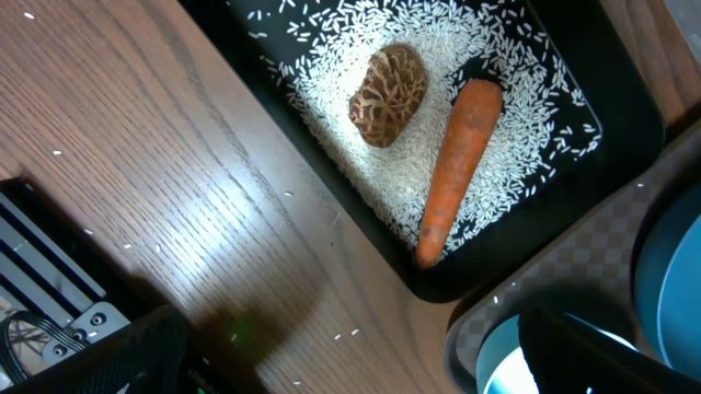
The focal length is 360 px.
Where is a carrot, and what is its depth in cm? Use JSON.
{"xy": [478, 104], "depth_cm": 22.1}
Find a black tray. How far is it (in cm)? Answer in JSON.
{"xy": [493, 255], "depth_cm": 25.9}
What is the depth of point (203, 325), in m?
0.286
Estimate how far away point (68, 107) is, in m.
0.245
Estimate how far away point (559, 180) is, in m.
0.260
